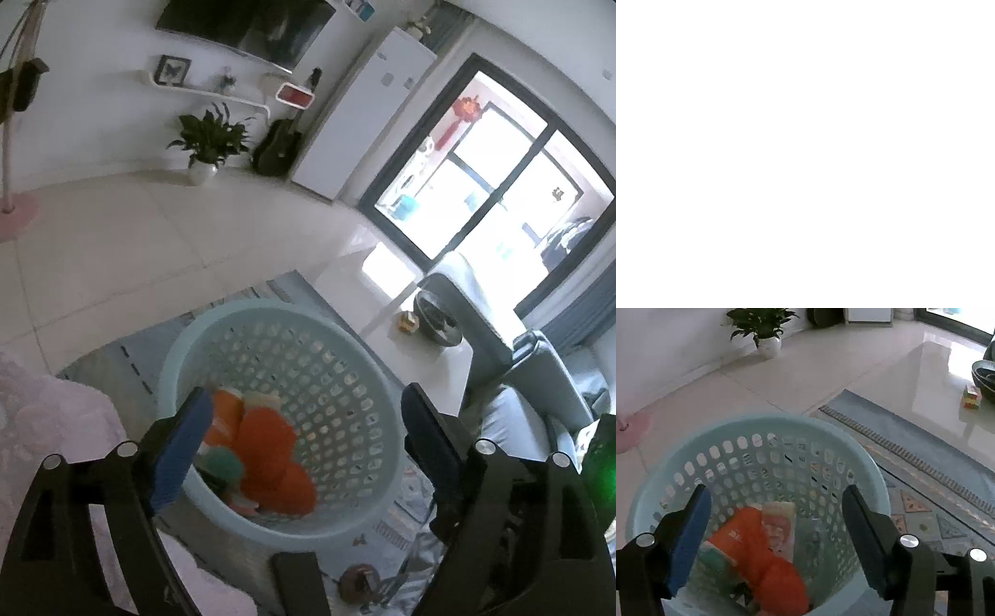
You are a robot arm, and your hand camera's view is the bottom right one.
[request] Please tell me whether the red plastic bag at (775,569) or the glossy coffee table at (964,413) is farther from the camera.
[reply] the glossy coffee table
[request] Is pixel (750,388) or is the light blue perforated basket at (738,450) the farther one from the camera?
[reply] That would be pixel (750,388).
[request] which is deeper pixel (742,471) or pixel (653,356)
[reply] Pixel (653,356) is more distant.
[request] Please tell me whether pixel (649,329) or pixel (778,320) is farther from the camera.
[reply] I think pixel (778,320).
